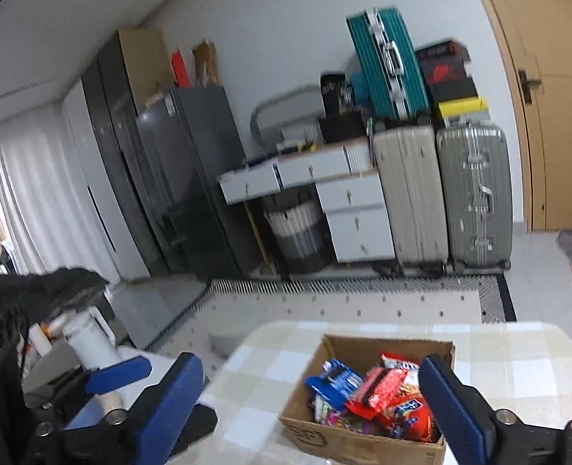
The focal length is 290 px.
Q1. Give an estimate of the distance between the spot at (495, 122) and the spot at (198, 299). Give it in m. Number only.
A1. 2.35

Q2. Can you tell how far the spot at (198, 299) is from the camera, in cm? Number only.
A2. 206

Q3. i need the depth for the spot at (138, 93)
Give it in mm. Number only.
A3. 1969

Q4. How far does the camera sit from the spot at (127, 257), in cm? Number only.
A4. 295

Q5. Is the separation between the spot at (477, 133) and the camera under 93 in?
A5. Yes.

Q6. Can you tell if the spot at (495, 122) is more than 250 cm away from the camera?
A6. No.

